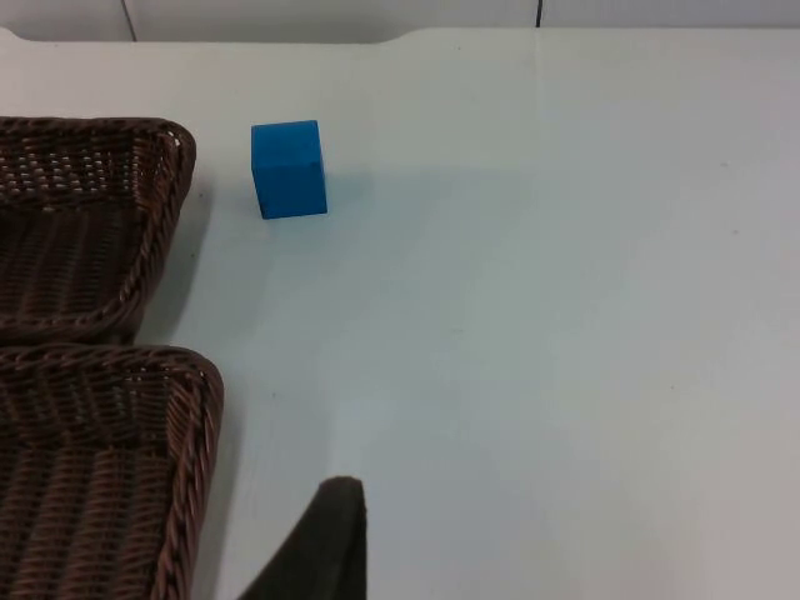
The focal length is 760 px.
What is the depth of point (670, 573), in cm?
38.8
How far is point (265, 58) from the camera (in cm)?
71.6
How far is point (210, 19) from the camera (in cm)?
75.1
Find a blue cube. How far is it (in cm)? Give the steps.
Location: (284, 149)
Edge pixels: (283, 124), (291, 215)
Size in pixels = √((291 − 283)² + (215 − 124)²) = 91 px
Actual size ≈ 6.6 cm
Distance = focal length × actual size / size in pixels = 760 × 6.6 / 91 = 55.1 cm
